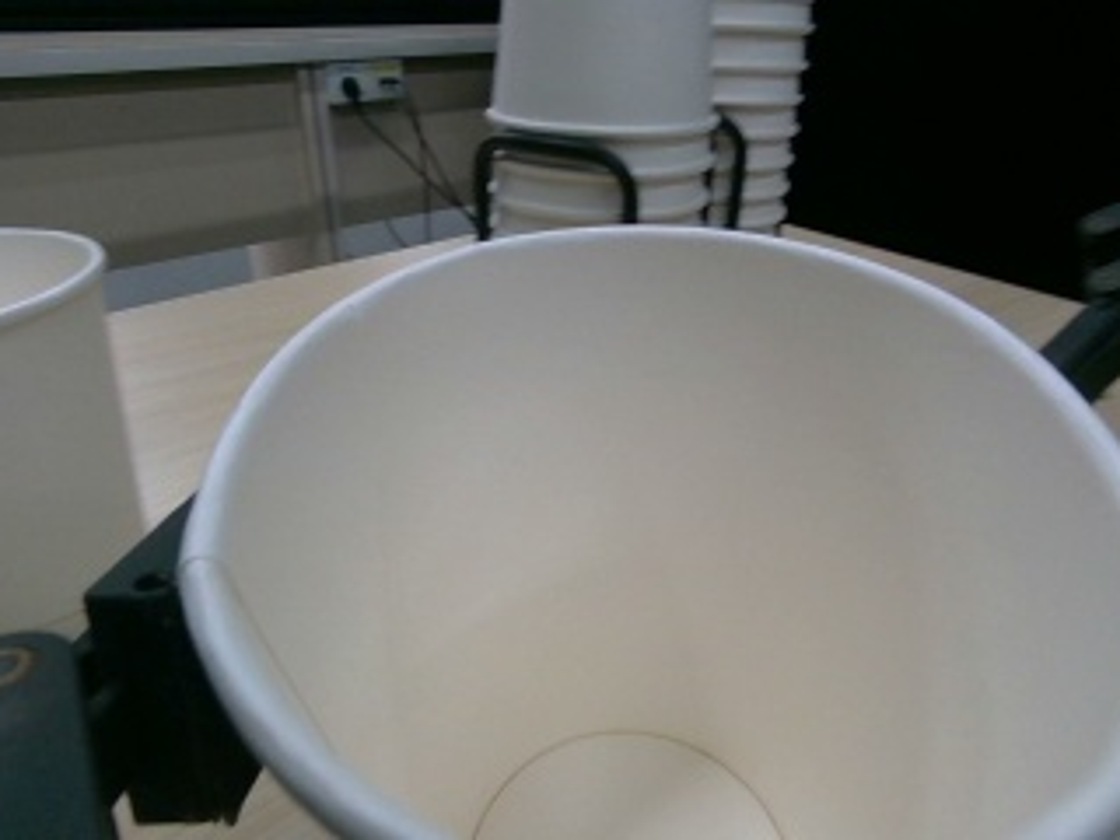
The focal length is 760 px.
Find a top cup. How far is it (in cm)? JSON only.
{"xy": [603, 61], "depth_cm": 25.5}
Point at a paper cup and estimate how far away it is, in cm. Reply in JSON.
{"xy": [680, 551], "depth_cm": 13.9}
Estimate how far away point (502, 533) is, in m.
0.13
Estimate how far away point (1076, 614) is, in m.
0.07
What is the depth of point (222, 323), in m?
0.45
